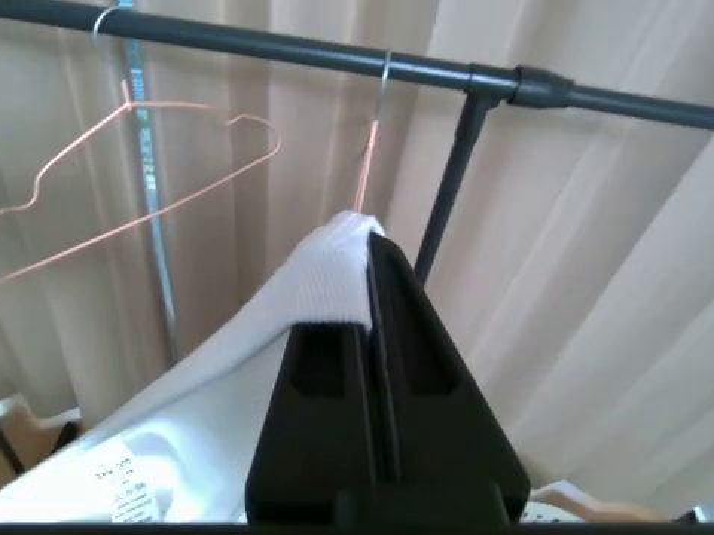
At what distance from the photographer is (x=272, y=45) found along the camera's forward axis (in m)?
0.411

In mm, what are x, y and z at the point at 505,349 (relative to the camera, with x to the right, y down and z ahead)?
(303, 169, 1021)

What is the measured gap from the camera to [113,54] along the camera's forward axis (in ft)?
1.991

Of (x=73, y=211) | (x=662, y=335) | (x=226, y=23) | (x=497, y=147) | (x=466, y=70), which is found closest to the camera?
(x=466, y=70)

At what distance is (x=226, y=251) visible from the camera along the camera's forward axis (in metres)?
0.883

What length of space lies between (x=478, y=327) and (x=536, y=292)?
4.78 inches

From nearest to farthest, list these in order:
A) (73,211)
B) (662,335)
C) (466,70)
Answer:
(466,70) → (73,211) → (662,335)

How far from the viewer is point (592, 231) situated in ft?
2.594

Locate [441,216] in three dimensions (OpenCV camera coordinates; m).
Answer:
(0.088, -0.054, 0.519)

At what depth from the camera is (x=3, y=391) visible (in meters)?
1.259

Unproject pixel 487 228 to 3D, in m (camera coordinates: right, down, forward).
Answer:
(0.209, -0.064, 0.802)

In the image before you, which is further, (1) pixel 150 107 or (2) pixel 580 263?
(2) pixel 580 263

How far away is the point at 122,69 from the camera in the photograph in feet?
2.027

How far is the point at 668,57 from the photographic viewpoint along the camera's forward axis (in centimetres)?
60.0

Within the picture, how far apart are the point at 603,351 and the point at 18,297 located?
46.25 inches

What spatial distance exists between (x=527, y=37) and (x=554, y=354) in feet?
1.940

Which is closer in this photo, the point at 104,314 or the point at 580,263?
the point at 580,263

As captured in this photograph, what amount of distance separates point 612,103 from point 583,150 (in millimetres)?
266

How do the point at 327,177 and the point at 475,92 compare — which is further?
the point at 327,177

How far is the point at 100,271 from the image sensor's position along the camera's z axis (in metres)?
0.916

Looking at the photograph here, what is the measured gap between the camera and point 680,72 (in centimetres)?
61.3

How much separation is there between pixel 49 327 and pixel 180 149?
0.619m

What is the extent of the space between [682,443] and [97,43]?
141.8 centimetres
